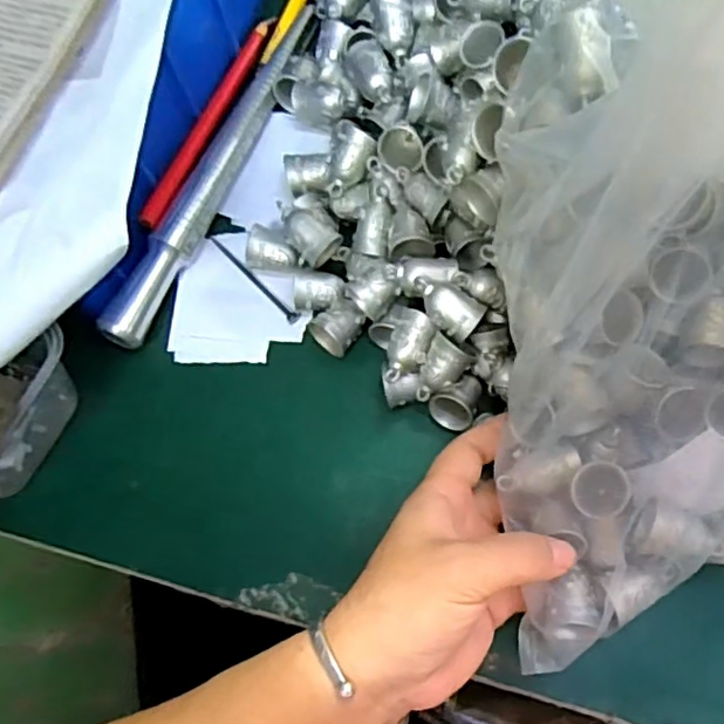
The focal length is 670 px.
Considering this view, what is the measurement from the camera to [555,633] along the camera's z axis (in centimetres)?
26.4

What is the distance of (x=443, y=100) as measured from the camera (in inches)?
15.00

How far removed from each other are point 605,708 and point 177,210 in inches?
14.00

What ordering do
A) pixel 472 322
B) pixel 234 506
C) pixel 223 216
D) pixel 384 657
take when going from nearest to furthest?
pixel 384 657 < pixel 472 322 < pixel 234 506 < pixel 223 216

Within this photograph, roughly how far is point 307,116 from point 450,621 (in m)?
0.317

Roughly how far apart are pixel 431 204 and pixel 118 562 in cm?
25.1

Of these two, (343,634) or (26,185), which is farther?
(26,185)

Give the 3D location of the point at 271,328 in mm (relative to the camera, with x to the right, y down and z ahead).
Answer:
(-47, -15, 404)

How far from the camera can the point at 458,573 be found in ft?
0.760

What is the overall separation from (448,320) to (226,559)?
0.563ft

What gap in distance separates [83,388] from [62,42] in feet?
0.538

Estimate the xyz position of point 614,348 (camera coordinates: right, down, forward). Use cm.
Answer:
(11.3, -0.5, 28.8)

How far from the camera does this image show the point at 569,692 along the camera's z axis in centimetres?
30.6

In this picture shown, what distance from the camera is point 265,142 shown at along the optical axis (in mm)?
448

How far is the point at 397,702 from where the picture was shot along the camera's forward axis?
0.243m

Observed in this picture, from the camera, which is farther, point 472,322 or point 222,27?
point 222,27

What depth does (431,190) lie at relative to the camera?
1.238 ft

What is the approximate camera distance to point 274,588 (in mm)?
347

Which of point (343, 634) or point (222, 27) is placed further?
point (222, 27)

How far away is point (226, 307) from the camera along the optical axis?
1.357 feet

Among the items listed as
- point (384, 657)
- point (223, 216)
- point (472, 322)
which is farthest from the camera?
point (223, 216)

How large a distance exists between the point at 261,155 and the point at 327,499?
0.215 meters

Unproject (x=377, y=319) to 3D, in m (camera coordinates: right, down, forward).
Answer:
(0.012, -0.020, 0.373)
